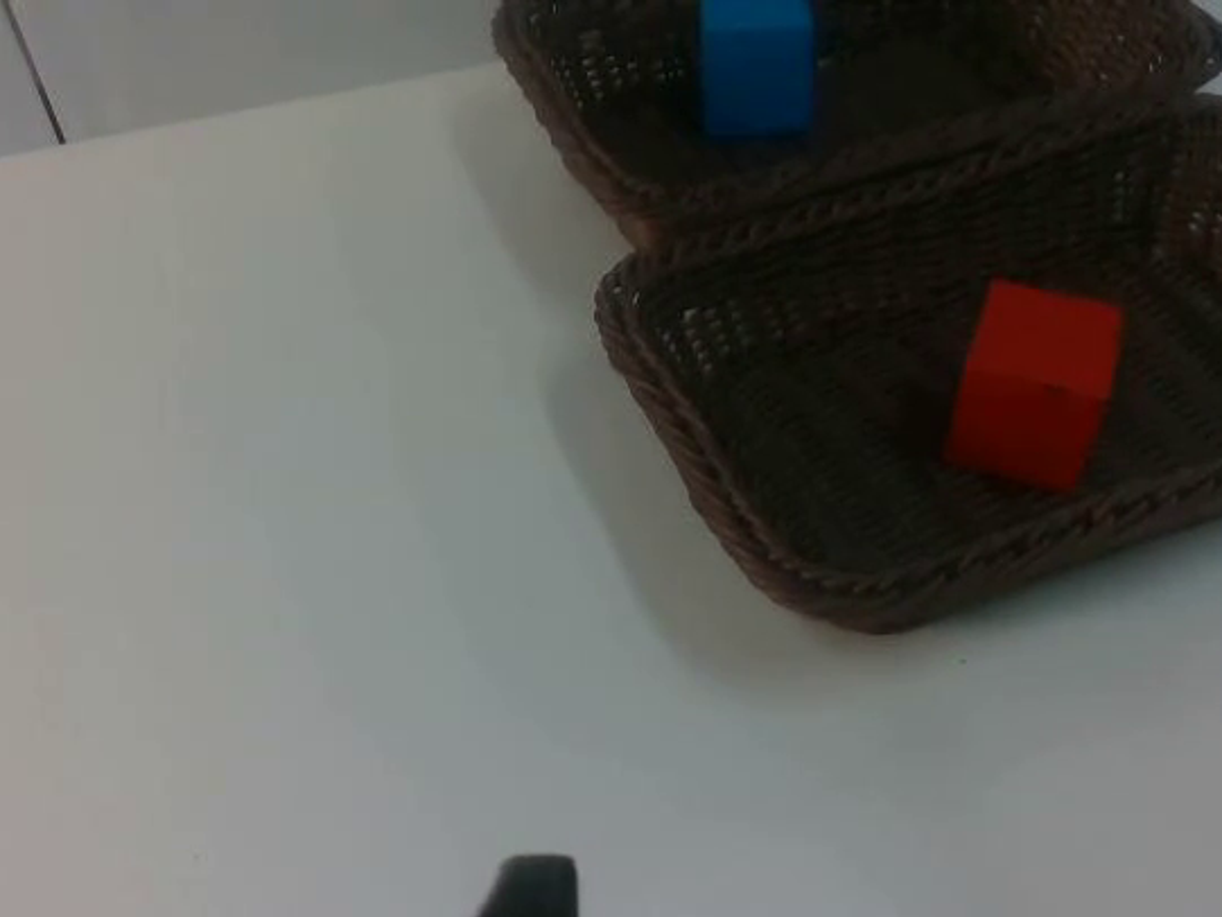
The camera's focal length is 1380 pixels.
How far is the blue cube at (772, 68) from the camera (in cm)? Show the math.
Real size ≈ 5.1 cm
Endpoints: (701, 68), (814, 68)
Size in pixels = 814 - 701 = 113 px
Distance from the camera = focal length * real size / size in pixels = 1380 * 5.1 / 113 = 62.3 cm
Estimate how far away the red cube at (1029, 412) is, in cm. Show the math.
Real size ≈ 6.9 cm
Endpoints: (1012, 480), (1060, 294)
Size in pixels = sqrt((1060 - 1012)^2 + (480 - 294)^2) = 192 px
Distance from the camera = focal length * real size / size in pixels = 1380 * 6.9 / 192 = 49.6 cm
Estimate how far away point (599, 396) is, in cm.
57.7
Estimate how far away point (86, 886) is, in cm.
44.3
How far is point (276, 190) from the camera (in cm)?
68.4
